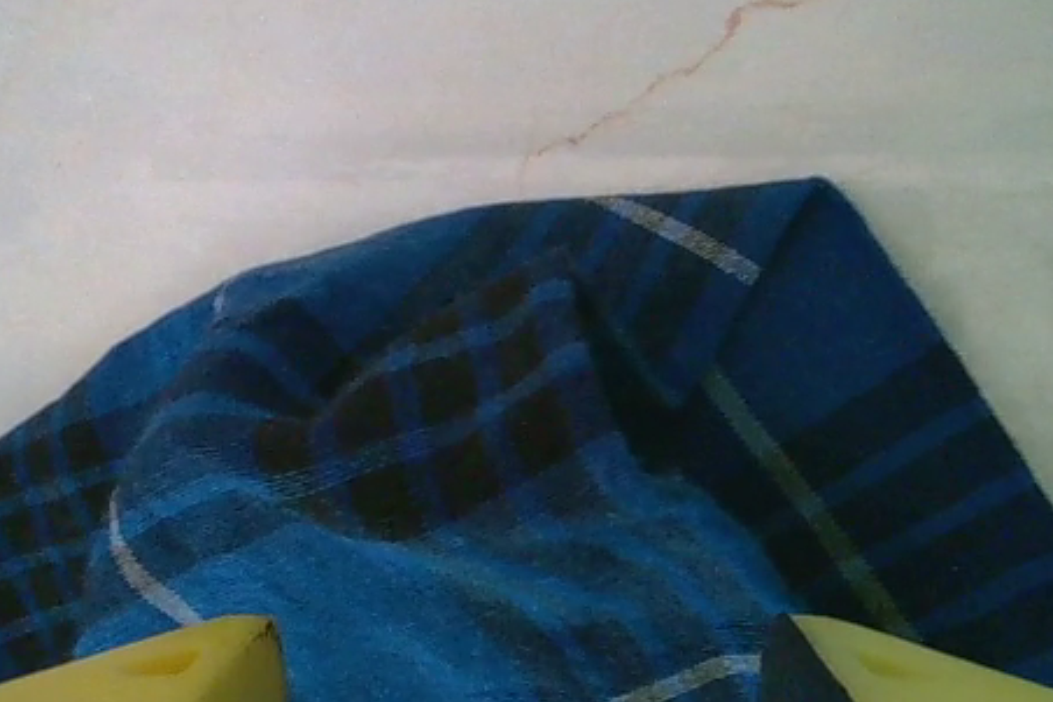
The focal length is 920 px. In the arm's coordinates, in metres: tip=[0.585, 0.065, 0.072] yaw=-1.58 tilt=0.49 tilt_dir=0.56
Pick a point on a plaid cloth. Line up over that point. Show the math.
Plaid cloth: pixel (523, 460)
Spot straight below the gripper: (572, 597)
Error right in the image ~ -0.008 m
Error up in the image ~ 0.016 m
Image right, in the arm's axes = (cos(yaw), sin(yaw)) = (cos(-1.58), sin(-1.58)) = (-0.009, -1.000)
Image up, in the arm's axes = (-sin(yaw), cos(yaw)) = (1.000, -0.009)
Move = error right * image right + error up * image up = -0.008 * (-0.009, -1.000) + 0.016 * (1.000, -0.009) = (0.016, 0.008) m
Target = tip + move = (0.585, 0.065) + (0.016, 0.008) = (0.601, 0.073) m
Distance to move = sqrt(0.016**2 + 0.008**2) = 0.018 m
Already lined up (within 0.02 m)? 0.018 < 0.02, so yes
